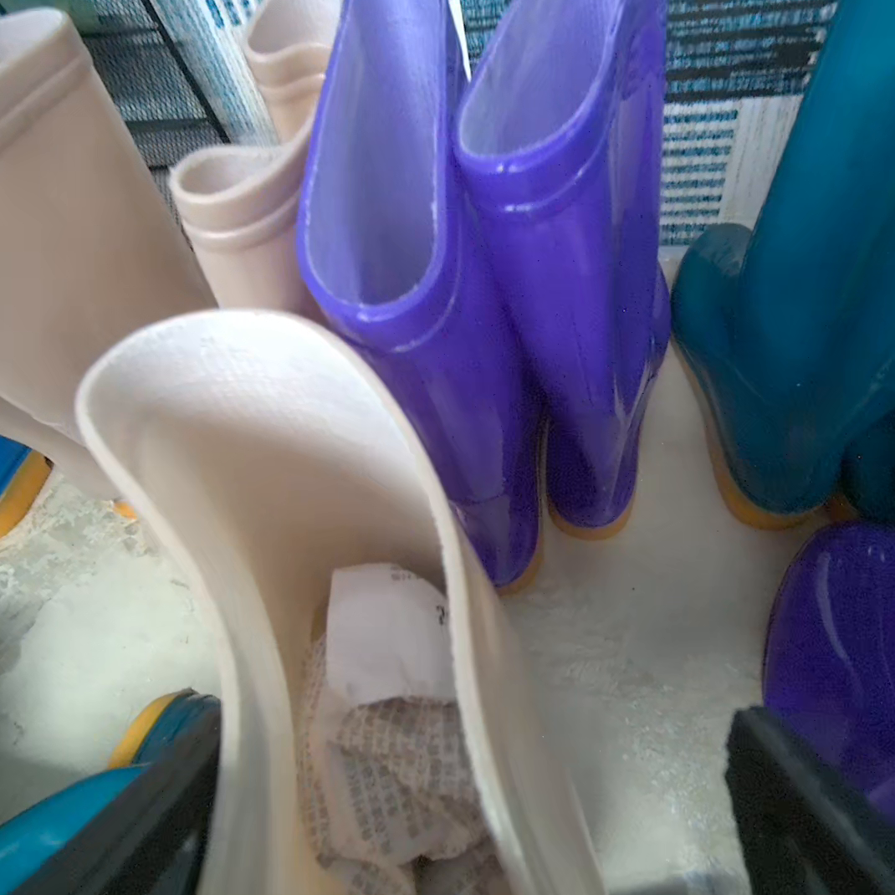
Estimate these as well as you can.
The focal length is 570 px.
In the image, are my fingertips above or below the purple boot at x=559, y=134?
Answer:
below
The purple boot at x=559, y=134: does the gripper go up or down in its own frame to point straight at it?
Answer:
up
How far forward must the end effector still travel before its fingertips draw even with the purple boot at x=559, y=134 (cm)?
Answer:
10.1
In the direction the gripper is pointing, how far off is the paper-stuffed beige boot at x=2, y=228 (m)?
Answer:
0.183
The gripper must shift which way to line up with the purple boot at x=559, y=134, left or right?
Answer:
right
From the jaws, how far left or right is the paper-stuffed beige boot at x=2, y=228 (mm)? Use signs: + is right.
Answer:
-206
